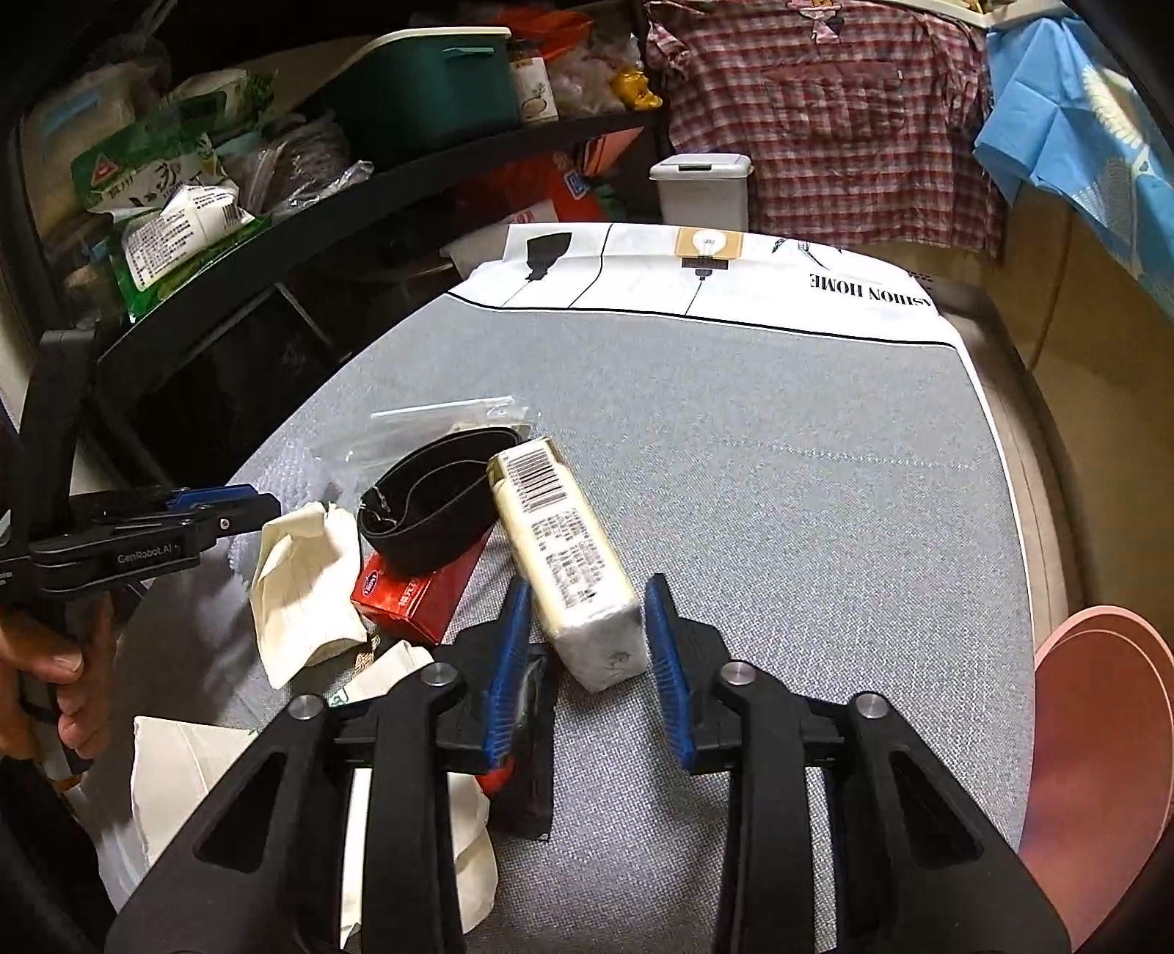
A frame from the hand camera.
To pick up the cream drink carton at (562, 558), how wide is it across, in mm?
24 mm
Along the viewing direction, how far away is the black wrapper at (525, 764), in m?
0.127 m
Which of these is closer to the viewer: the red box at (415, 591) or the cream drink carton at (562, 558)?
the cream drink carton
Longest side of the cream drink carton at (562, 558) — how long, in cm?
8.7 cm
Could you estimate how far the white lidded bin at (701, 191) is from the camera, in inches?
28.5 in
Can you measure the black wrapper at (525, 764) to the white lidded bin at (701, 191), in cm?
91.7 cm
